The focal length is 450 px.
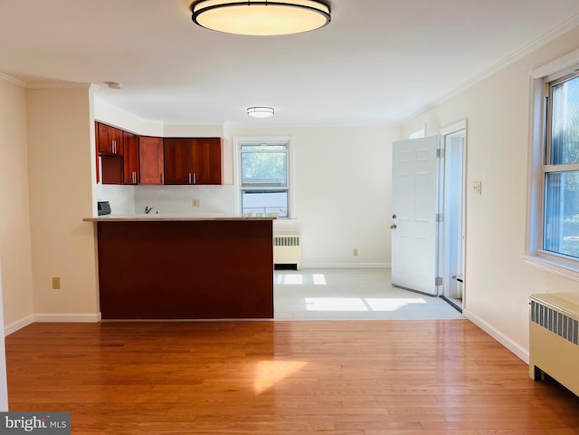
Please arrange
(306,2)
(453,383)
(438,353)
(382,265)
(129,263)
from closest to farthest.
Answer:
(306,2)
(453,383)
(438,353)
(129,263)
(382,265)

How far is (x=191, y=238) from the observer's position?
4512 mm

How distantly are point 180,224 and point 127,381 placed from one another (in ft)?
5.68

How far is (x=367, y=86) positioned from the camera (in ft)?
14.9

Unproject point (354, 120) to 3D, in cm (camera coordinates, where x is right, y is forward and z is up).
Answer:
(98, 691, 146)

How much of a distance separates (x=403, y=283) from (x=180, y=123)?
397 cm

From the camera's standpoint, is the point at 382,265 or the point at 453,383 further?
the point at 382,265

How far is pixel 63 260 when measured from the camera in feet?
14.6

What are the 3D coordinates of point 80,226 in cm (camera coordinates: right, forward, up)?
(-203, 443, -8)

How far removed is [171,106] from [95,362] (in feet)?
10.5

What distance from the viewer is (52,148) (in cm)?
437

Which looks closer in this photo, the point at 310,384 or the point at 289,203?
the point at 310,384

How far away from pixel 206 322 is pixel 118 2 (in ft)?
9.93

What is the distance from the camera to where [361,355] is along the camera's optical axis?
3.53m

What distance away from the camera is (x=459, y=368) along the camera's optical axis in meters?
3.27

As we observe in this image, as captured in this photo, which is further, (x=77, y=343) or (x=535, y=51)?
(x=77, y=343)

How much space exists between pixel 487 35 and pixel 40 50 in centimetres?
309

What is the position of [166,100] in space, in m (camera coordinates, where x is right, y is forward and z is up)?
(-1.39, 5.10, 1.31)

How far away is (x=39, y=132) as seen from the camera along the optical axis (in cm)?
435

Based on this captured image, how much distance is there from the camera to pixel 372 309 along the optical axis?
16.0 feet

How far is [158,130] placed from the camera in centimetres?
680

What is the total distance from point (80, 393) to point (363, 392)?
181 centimetres

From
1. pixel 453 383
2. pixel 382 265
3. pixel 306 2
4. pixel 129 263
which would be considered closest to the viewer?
pixel 306 2
